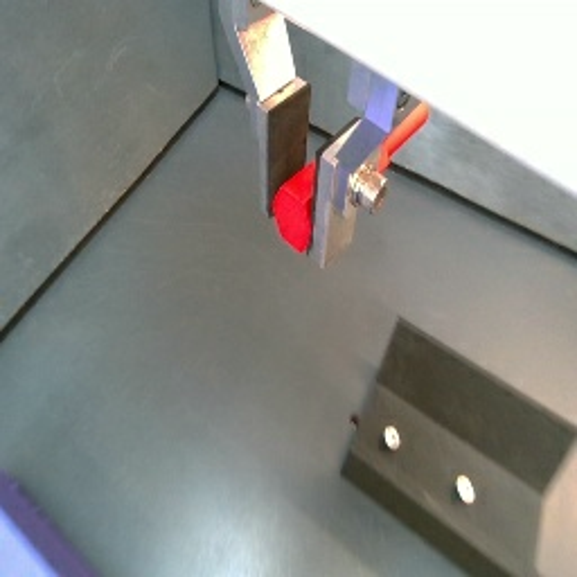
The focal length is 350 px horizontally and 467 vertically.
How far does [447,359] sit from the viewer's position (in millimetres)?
238

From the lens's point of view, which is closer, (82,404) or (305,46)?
(82,404)

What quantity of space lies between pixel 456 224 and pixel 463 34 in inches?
12.01

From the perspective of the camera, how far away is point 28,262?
296 millimetres

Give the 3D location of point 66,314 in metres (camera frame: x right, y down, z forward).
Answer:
(-0.184, 0.015, 0.299)

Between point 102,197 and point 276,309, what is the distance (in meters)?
0.188

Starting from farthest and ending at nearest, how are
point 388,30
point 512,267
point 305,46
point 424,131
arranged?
point 305,46 > point 424,131 > point 512,267 > point 388,30

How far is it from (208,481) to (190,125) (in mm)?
293

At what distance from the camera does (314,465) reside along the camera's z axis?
24.5 cm

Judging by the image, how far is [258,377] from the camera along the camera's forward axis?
0.895 ft

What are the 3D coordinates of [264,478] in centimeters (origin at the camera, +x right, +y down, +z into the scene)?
(-1.1, 9.7, 24.2)

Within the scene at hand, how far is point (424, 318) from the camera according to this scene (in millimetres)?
293

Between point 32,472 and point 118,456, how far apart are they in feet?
0.194

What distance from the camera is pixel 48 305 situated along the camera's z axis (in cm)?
30.3

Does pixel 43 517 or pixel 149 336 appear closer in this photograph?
pixel 43 517

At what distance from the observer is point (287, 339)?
0.286 meters

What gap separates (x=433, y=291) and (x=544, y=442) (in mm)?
114

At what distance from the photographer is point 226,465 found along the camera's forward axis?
0.807ft

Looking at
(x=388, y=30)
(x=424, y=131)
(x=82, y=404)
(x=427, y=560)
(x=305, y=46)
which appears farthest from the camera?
(x=305, y=46)

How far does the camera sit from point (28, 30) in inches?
11.74

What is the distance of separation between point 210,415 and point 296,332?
8.3 centimetres

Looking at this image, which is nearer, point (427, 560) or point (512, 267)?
point (427, 560)

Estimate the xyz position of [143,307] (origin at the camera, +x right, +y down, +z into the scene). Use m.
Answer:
(-0.118, 0.011, 0.301)
